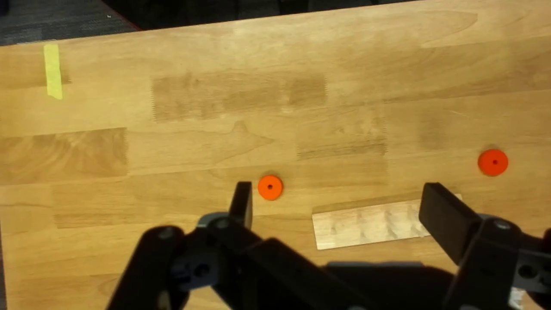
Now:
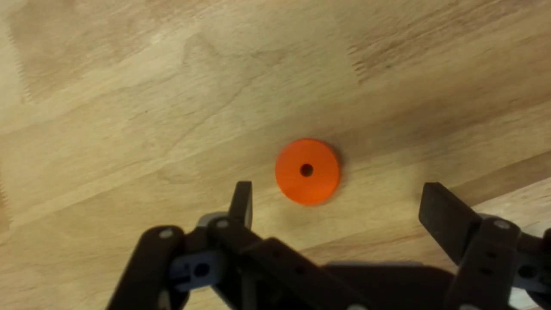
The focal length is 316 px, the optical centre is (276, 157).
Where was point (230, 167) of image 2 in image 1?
[240, 177]
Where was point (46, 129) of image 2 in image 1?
[159, 136]
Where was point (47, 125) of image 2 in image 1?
[160, 135]
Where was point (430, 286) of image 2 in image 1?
on the gripper
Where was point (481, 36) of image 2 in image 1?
[339, 158]
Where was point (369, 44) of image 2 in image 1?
[304, 148]
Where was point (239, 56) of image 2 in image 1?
[255, 135]
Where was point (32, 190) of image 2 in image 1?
[144, 161]
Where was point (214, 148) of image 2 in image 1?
[235, 167]
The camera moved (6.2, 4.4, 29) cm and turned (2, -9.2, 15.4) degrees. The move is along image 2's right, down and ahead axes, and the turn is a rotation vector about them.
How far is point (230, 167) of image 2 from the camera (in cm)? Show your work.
In image 1: (240, 177)
Lens distortion: small
Corrected for the turn = (240, 177) rotated by (-2, 9.2, -15.4) degrees = (298, 190)
Parallax in x = 298 - 230 = 68 px
Pixels from centre = 298 - 276 = 22 px
Depth = (focal length * move right - pixels from centre * move ahead) / parallax = (316 * 6.2 - 22 * 29) / 68 = (1959.2 - 638) / 68 = 1321.2 / 68 = 19.4 cm
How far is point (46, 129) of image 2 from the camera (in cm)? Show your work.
In image 1: (159, 136)
Lens distortion: small
Corrected for the turn = (159, 136) rotated by (-2, 9.2, -15.4) degrees = (214, 171)
Parallax in x = 214 - 46 = 168 px
Pixels from centre = 214 - 276 = -62 px
Depth = (focal length * move right - pixels from centre * move ahead) / parallax = (316 * 6.2 - (-62) * 29) / 168 = (1959.2 - (-1798)) / 168 = 3757.2 / 168 = 22.4 cm
